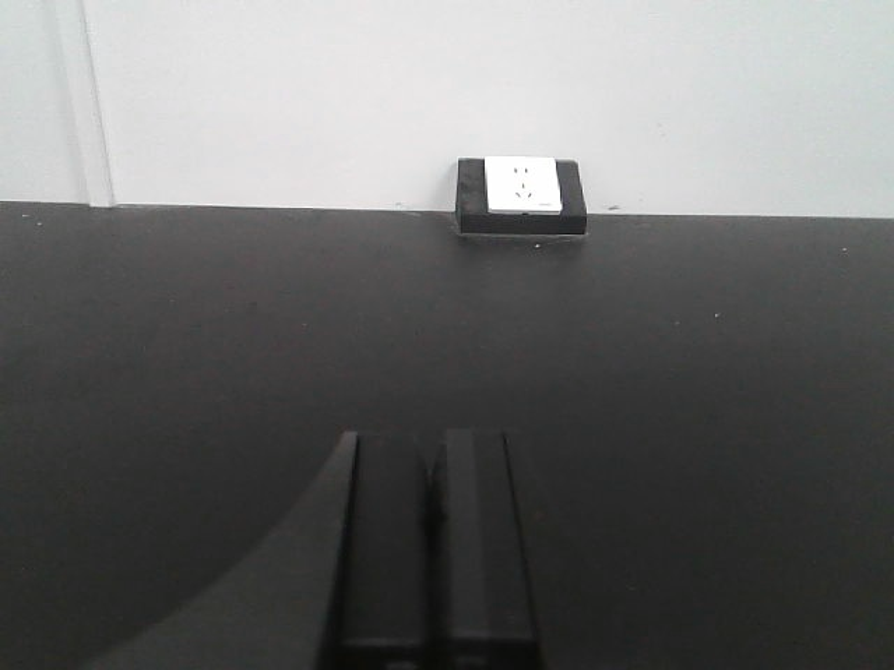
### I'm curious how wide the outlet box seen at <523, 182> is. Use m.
0.084

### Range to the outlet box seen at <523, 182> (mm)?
804

